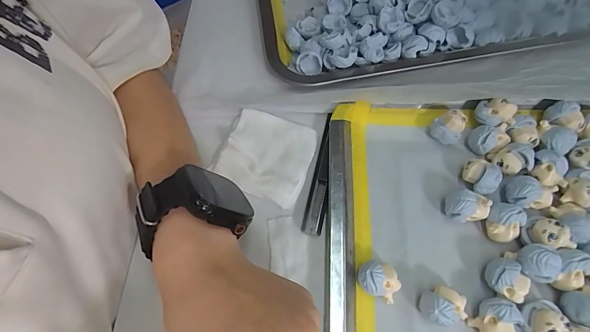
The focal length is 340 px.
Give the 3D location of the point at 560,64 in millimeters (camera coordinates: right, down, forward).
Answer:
(231, -88, 296)

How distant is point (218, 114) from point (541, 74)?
0.278m

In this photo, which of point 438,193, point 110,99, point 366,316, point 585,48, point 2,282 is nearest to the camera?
point 2,282

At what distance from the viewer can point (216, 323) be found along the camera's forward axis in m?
0.158

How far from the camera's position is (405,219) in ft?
0.860

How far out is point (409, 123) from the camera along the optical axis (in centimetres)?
29.7

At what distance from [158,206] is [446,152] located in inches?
8.86

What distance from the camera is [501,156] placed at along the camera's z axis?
0.855 ft

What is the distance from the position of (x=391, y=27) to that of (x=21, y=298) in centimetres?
32.2

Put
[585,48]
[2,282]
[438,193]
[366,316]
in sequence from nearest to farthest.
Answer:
[2,282] < [366,316] < [438,193] < [585,48]

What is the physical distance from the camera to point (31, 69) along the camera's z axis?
0.162m

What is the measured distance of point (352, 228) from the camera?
0.254m

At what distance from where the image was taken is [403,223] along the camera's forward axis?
0.261m

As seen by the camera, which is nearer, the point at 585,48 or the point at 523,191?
the point at 523,191

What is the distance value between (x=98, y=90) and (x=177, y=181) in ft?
0.239

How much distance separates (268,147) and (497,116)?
0.185 m

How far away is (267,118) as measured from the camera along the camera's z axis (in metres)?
0.300

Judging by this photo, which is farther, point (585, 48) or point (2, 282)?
point (585, 48)

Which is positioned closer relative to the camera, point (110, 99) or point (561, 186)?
point (110, 99)

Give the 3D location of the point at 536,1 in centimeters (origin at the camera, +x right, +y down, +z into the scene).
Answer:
(23.1, -15.8, 32.7)

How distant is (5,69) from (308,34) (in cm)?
24.4

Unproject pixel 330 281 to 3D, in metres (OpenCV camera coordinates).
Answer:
(0.024, 0.077, 0.230)

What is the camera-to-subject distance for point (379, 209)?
26.8 centimetres
